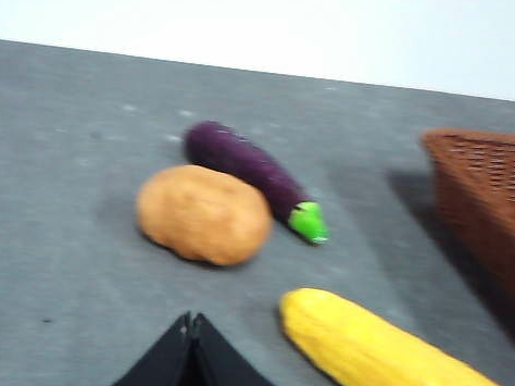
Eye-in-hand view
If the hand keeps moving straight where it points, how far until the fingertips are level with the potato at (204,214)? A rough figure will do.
173 mm
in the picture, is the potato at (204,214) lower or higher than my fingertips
higher
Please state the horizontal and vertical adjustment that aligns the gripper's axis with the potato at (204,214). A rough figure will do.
8 mm right and 26 mm down
